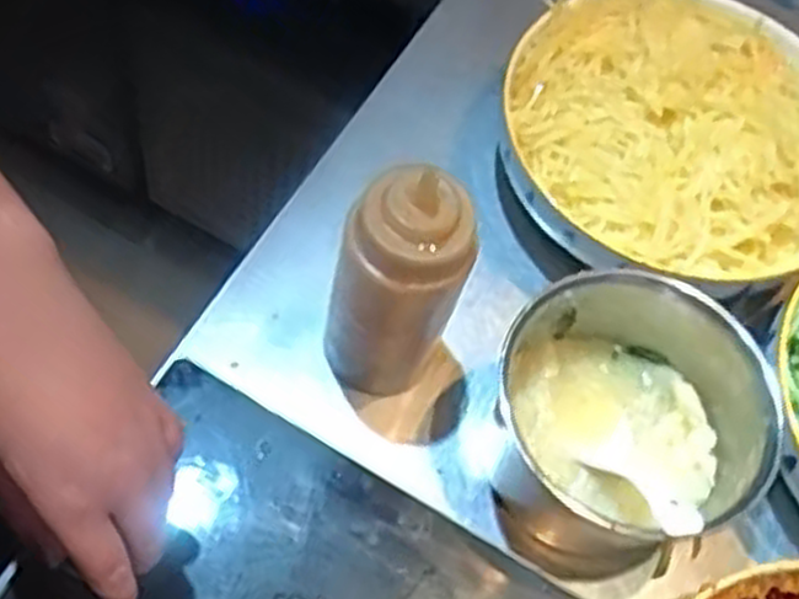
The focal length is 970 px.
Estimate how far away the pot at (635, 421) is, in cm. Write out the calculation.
Opposite edges: (612, 271), (612, 578)
Physical size ≈ 16.8 cm
Size in pixels = 578 − 271 = 307 px
Depth = focal length × physical size ÷ size in pixels = 970 × 16.8 ÷ 307 = 53.1 cm
